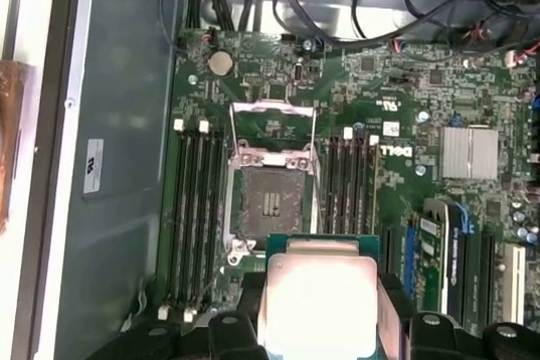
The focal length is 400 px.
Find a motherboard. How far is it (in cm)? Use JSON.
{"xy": [299, 136], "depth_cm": 33.2}
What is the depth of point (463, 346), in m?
0.103
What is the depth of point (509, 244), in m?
0.318
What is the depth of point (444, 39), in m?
0.349
